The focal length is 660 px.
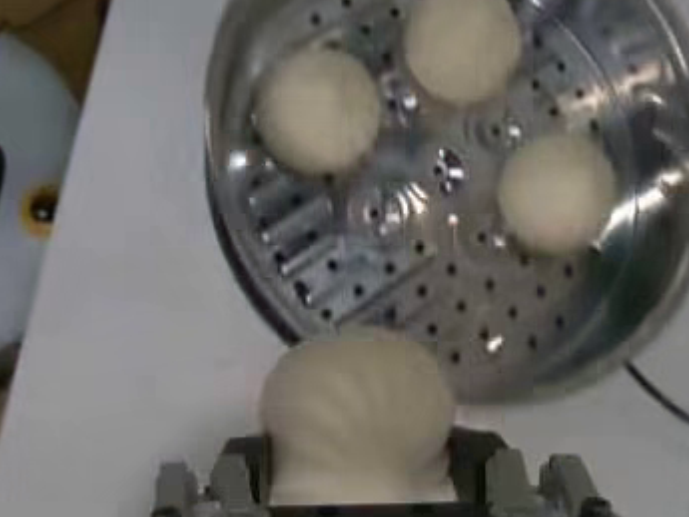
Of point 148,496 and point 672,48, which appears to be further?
point 148,496

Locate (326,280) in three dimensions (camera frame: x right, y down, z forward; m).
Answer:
(-0.011, 0.014, 0.407)

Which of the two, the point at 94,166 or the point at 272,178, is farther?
the point at 94,166

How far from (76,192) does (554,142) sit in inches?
14.60

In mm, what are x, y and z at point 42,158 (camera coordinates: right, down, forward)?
(-470, -154, 1035)

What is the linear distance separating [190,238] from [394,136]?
20.8 cm

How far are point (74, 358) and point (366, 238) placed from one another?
26.4cm

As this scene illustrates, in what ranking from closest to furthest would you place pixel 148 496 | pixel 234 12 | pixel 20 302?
1. pixel 234 12
2. pixel 148 496
3. pixel 20 302

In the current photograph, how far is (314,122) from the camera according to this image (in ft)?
1.261

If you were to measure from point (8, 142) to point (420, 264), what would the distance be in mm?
856

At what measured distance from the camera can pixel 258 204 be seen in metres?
0.409

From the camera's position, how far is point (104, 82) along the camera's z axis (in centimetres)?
56.1

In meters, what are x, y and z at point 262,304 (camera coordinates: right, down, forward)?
(-0.045, 0.026, 0.364)

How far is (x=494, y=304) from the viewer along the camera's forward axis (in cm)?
42.2

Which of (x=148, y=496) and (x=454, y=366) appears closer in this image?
(x=454, y=366)

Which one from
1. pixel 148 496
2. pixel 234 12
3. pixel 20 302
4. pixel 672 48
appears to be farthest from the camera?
pixel 20 302

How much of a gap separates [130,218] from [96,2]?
973mm

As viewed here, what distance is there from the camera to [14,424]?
49.8 centimetres

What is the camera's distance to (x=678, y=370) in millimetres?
599

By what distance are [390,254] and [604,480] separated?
1.052 feet

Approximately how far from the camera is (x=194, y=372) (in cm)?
52.8

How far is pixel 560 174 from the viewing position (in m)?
0.402

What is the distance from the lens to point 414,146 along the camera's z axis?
1.418 feet
